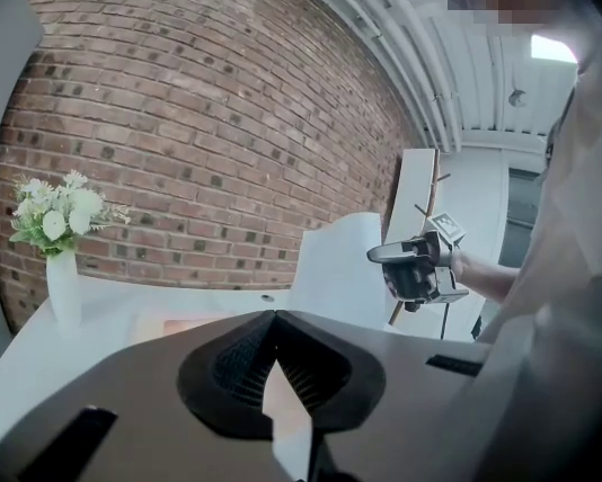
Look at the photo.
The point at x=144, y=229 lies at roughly 404 mm from the camera.
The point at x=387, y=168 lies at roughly 1253 mm from the camera.
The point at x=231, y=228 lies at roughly 600 mm from the camera.
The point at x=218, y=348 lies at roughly 61 mm from the camera.
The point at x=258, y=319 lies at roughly 96 mm from the camera.
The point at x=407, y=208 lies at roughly 1244 mm from the camera.
